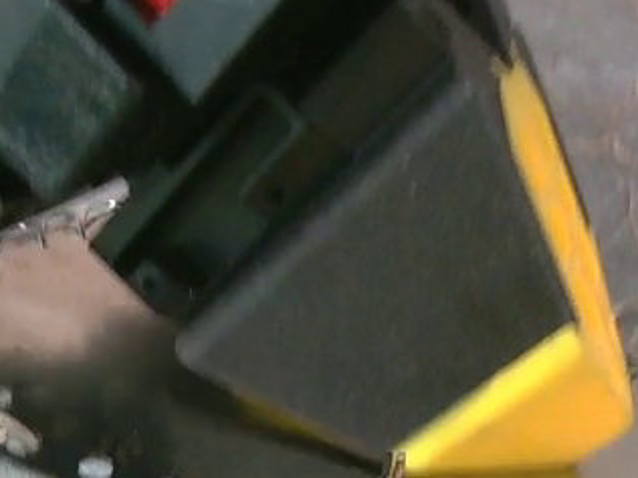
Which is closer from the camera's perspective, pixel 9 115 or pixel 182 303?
pixel 9 115

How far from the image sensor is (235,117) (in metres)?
0.106

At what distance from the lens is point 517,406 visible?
0.344 feet

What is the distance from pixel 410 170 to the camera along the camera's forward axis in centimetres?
9.8

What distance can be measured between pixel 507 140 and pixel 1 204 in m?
0.062

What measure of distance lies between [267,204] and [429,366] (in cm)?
3.1

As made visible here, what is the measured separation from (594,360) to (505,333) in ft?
0.042

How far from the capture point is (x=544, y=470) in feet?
0.436

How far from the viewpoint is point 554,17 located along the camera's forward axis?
0.295 m

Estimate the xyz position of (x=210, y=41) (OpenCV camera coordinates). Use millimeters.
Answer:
(-11, -20, 83)

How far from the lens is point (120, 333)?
0.401 feet

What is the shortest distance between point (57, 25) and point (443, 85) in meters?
0.044

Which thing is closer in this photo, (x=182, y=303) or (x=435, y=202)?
(x=435, y=202)

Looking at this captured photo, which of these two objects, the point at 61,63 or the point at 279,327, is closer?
the point at 61,63

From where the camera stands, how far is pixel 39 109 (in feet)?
0.284

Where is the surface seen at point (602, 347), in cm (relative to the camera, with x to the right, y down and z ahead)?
(4.1, 1.6, 11.0)

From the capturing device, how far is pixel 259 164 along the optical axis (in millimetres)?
108

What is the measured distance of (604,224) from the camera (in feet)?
0.730

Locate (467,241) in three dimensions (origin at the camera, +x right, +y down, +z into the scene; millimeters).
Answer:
(19, 0, 99)

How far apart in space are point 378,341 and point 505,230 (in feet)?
0.077
